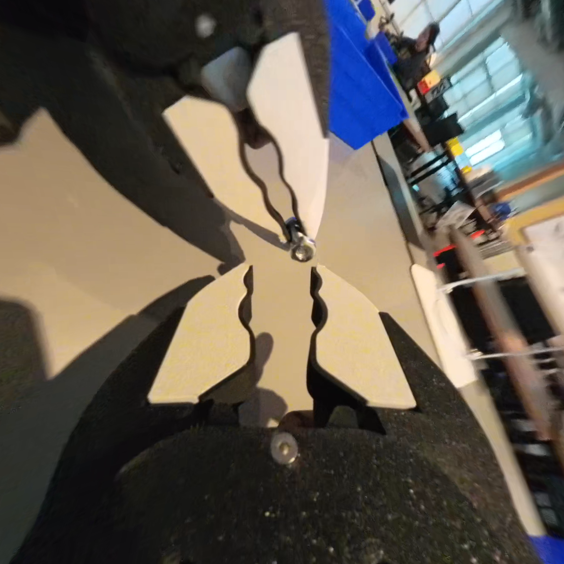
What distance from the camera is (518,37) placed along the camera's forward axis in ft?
15.654

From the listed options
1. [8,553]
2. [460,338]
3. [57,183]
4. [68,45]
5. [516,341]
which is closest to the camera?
[8,553]

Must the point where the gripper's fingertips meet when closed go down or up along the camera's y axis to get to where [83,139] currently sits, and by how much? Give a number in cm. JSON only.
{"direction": "up", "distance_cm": 7.8}

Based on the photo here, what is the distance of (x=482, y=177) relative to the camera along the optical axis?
10.873 ft

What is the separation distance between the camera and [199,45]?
0.309ft

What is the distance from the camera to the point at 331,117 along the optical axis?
0.402m

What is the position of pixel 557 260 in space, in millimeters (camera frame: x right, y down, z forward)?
(461, -37, 396)

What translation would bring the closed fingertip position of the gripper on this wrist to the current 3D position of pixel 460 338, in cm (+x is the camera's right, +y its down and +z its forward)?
(36.6, 12.6, 34.1)

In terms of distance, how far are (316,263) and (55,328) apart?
8.41 inches

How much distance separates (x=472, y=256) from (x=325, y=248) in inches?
72.16

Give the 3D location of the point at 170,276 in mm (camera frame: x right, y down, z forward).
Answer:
(-73, -4, 154)

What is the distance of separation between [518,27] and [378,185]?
25.865 ft

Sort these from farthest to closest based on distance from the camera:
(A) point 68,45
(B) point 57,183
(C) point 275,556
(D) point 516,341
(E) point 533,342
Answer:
(E) point 533,342
(D) point 516,341
(A) point 68,45
(B) point 57,183
(C) point 275,556

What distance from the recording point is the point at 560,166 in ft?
15.310

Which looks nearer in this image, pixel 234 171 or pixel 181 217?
pixel 234 171

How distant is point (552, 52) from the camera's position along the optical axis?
179.20 inches

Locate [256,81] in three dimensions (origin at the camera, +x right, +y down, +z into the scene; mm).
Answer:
(-11, -86, 102)

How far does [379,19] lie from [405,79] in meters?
0.953

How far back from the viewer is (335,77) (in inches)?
13.25

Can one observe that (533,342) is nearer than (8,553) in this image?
No

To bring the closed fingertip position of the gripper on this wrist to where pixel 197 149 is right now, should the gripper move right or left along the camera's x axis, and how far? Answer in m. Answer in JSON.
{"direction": "left", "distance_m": 0.040}

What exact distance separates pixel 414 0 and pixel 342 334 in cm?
794.9

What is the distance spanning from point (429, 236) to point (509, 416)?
9.819 feet

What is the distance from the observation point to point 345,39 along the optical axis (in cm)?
28.9

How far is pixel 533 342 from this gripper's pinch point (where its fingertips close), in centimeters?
346.9

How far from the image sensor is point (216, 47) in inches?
3.87

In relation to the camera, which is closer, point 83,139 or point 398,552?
point 398,552
